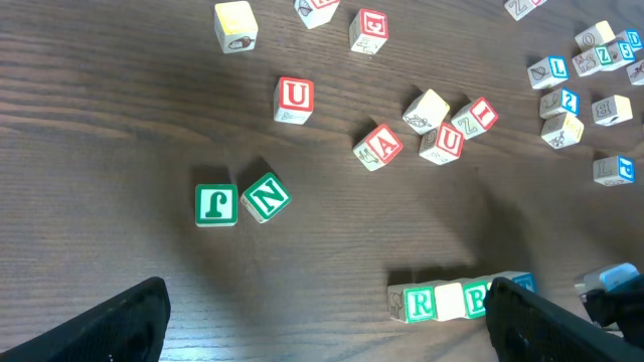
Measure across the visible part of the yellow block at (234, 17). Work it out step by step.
Actual span ≈ 2.9 cm
Edges: (219, 19), (252, 15)
Apparent span = √((252 − 219)² + (19 − 15)²) = 33 px
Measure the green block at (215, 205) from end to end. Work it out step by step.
Actual span ≈ 3.0 cm
Edges: (195, 205), (236, 205)
Apparent span = 236 − 195 = 41 px
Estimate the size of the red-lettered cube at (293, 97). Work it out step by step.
Actual span ≈ 3.9 cm
Edges: (293, 78), (293, 123)
Apparent span = 123 − 78 = 45 px
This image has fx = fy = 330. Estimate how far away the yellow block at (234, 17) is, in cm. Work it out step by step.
Depth = focal length × actual span / apparent span = 330 × 2.9 / 33 = 29.0 cm
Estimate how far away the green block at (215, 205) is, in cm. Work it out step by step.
Depth = focal length × actual span / apparent span = 330 × 3.0 / 41 = 24.1 cm
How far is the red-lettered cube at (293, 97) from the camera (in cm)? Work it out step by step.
Depth = focal length × actual span / apparent span = 330 × 3.9 / 45 = 28.6 cm
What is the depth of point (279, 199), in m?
0.264
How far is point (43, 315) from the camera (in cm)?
22.5
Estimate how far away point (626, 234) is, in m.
0.440
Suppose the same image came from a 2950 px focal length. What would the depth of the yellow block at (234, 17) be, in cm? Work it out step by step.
Depth = focal length × actual span / apparent span = 2950 × 2.9 / 33 = 259.2 cm
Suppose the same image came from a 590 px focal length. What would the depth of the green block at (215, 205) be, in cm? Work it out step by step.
Depth = focal length × actual span / apparent span = 590 × 3.0 / 41 = 43.2 cm
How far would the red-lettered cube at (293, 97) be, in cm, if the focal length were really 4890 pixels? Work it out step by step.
Depth = focal length × actual span / apparent span = 4890 × 3.9 / 45 = 423.8 cm
